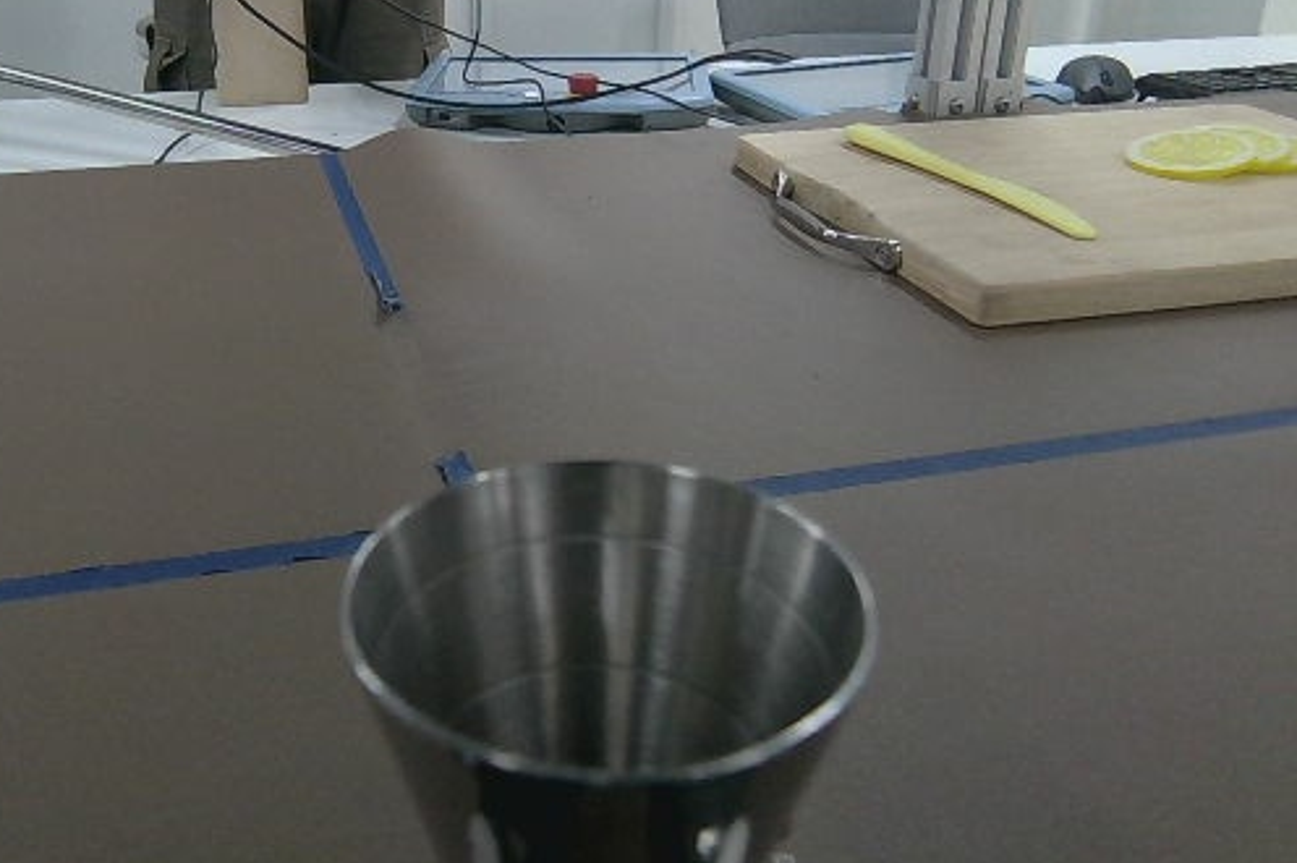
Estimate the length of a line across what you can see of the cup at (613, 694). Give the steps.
Physical span ≈ 7.0 cm
Opposite edges: (364, 694), (859, 694)
Span in pixels = 859 − 364 = 495 px
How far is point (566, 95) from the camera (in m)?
1.154
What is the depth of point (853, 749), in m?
0.256
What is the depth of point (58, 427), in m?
0.391
